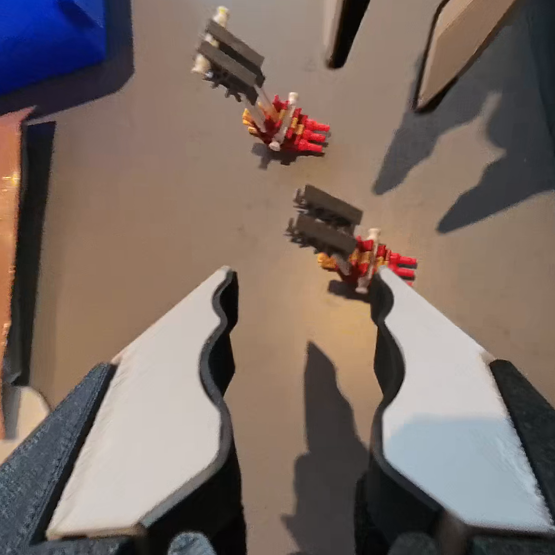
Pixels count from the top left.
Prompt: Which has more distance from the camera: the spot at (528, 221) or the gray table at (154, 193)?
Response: the gray table at (154, 193)

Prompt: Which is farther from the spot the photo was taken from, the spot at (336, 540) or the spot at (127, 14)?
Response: the spot at (127, 14)

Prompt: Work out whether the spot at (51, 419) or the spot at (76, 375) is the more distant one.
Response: the spot at (76, 375)

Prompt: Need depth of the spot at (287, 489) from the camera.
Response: around 20.9 cm

